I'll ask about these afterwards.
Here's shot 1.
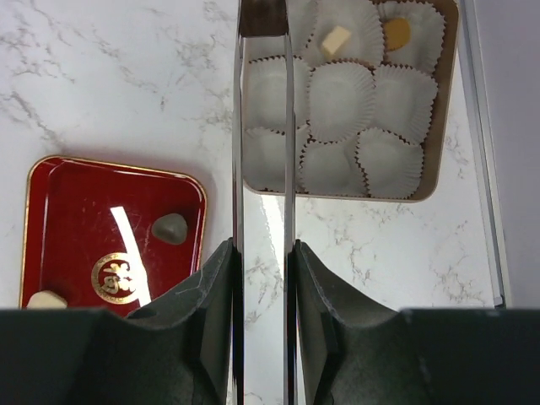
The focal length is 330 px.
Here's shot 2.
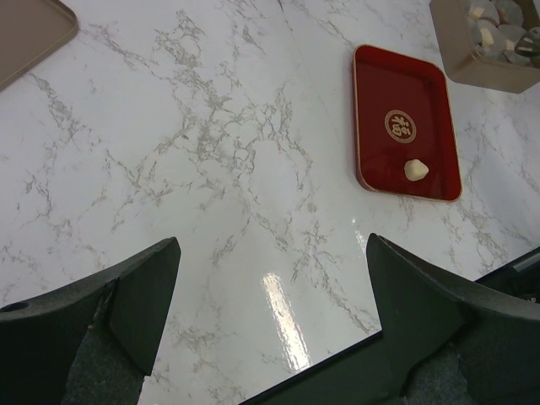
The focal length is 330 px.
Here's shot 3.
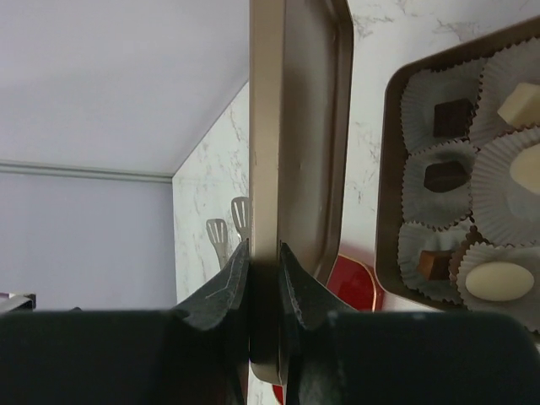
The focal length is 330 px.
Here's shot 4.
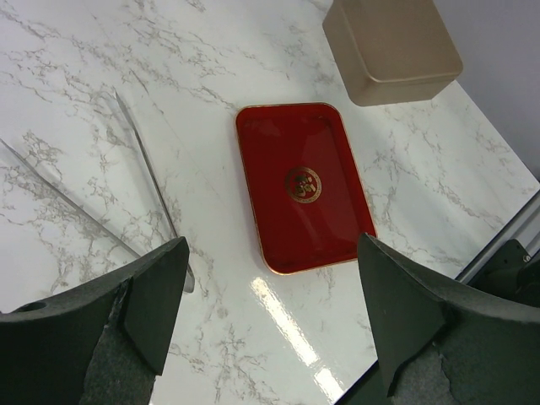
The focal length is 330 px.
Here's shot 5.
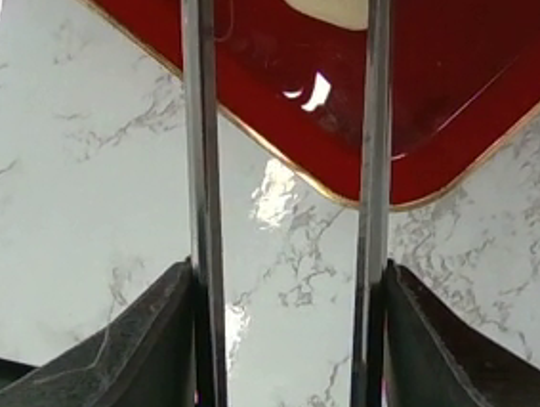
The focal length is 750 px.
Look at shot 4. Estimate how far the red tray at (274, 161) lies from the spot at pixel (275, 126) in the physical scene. 58mm
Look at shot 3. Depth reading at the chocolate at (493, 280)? 228mm
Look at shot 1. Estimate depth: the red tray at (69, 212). 327mm
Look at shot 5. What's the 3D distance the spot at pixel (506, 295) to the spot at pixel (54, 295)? 162mm
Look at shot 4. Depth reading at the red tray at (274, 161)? 471mm
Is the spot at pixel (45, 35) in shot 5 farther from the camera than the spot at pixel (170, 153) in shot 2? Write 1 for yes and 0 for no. 0
